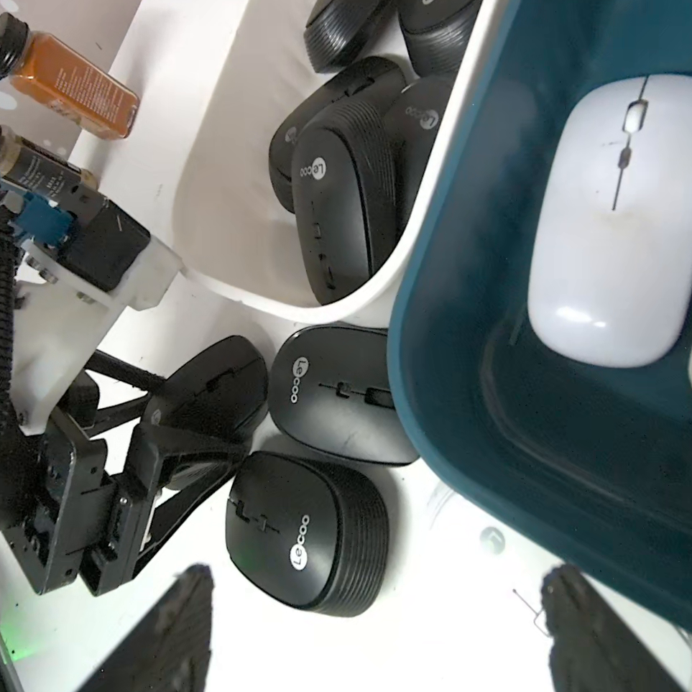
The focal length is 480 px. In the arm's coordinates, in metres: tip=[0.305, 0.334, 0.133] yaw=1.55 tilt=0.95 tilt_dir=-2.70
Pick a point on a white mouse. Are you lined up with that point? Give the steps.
White mouse: pixel (620, 231)
Going straight down, the gripper lands at: (515, 555)
Gap right in the image ≈ 0.048 m
Gap up in the image ≈ 0.103 m
Image right, in the arm's axes = (cos(yaw), sin(yaw)) = (cos(1.55), sin(1.55)) = (0.021, 1.000)
Image up, in the arm's axes = (-sin(yaw), cos(yaw)) = (-1.000, 0.021)
Move = gap right · image right + gap up · image up = 0.048 · (0.021, 1.000) + 0.103 · (-1.000, 0.021) = (-0.102, 0.050) m
Target = tip + move = (0.305, 0.334) + (-0.102, 0.050) = (0.203, 0.384) m
Length of the move = √((-0.102)² + 0.050²) = 0.114 m
Lined up (within 0.02 m)? 0.114 ≥ 0.02, so no
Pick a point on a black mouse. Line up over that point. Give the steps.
Black mouse: pixel (328, 377)
Going straight down, the gripper lands at: (515, 555)
Gap right in the image ≈ -0.081 m
Gap up in the image ≈ 0.066 m
Image right, in the arm's axes = (cos(yaw), sin(yaw)) = (cos(1.55), sin(1.55)) = (0.021, 1.000)
Image up, in the arm's axes = (-sin(yaw), cos(yaw)) = (-1.000, 0.021)
Move = gap right · image right + gap up · image up = -0.081 · (0.021, 1.000) + 0.066 · (-1.000, 0.021) = (-0.068, -0.080) m
Target = tip + move = (0.305, 0.334) + (-0.068, -0.080) = (0.237, 0.254) m
Length of the move = √((-0.068)² + (-0.080)²) = 0.105 m
Lined up before the move (within 0.02 m)? 0.105 ≥ 0.02, so no
